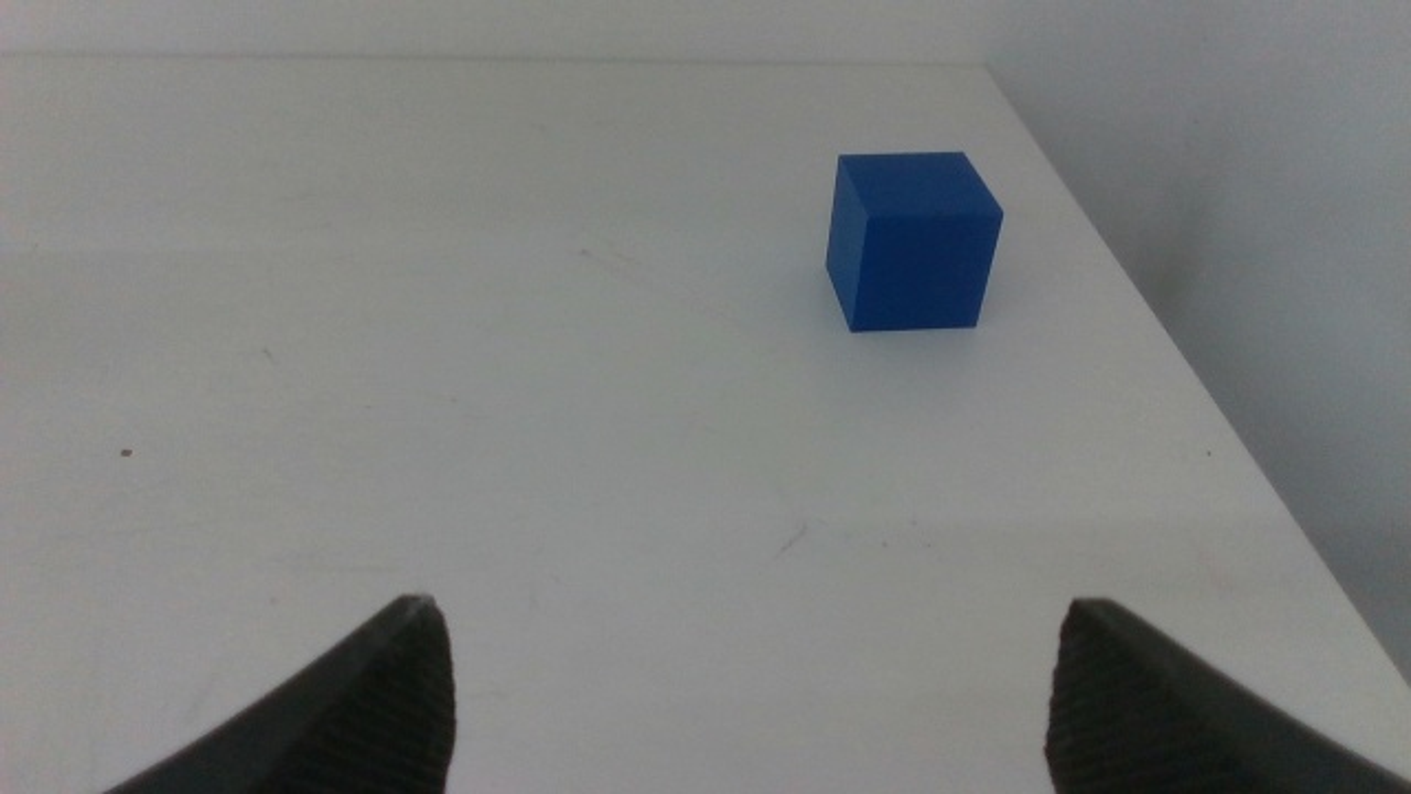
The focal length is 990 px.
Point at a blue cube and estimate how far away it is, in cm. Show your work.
Location: (913, 234)
Edges: (914, 155), (914, 327)
Span in pixels = 327 - 155 = 172 px
Actual span ≈ 6.6 cm
Depth = focal length * actual span / span in pixels = 990 * 6.6 / 172 = 38.0 cm
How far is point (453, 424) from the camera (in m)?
0.339
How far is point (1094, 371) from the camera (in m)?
0.369
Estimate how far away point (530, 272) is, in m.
0.416
